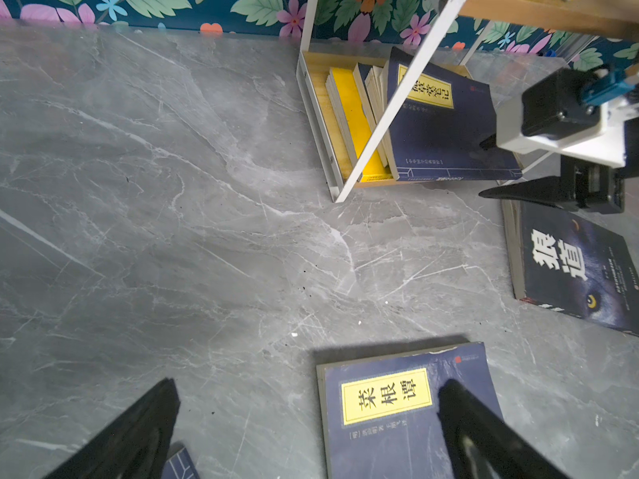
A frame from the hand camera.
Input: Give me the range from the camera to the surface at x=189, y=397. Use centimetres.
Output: 21.4 centimetres
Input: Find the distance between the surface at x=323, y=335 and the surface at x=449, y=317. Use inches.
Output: 5.9 inches
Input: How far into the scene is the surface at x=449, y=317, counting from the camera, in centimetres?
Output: 30.8 centimetres
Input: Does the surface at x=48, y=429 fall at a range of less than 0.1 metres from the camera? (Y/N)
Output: N
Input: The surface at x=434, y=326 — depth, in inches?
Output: 11.8 inches
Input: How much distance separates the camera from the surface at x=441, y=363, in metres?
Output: 0.268 metres
